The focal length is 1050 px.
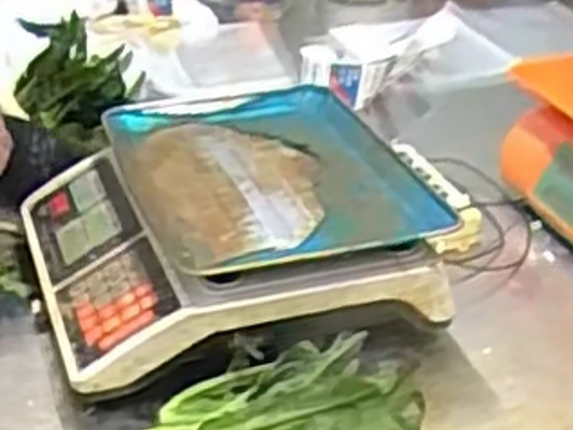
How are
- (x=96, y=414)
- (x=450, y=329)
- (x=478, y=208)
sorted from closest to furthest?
(x=96, y=414)
(x=450, y=329)
(x=478, y=208)

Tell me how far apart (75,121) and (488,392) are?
0.56 metres

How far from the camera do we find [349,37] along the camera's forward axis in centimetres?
154.8

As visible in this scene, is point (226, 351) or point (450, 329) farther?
point (450, 329)

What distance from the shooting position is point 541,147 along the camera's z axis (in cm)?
104.8

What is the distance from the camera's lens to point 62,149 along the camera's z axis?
105.8cm

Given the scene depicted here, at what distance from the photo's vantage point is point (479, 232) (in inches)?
40.12

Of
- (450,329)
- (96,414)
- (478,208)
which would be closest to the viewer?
(96,414)

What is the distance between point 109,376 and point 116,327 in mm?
41

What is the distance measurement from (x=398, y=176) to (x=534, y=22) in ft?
2.61

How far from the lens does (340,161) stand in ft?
3.13

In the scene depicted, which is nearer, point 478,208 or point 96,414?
point 96,414

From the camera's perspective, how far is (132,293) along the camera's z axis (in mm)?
840

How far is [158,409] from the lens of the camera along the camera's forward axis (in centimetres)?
79.2

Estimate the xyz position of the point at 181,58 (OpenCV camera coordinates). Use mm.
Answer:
(-148, -219, 1502)

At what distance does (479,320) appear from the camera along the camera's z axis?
3.040ft

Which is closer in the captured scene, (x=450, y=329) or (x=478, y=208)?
(x=450, y=329)

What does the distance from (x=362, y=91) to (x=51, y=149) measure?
435 mm

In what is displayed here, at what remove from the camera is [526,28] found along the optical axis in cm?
162.7

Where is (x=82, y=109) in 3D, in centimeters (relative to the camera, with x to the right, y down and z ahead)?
(-22.0, -11.3, 113.8)

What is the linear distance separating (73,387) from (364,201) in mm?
287

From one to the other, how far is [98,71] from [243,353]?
1.414ft

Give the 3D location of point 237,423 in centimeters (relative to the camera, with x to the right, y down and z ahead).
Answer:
(-3.2, 13.7, 67.9)
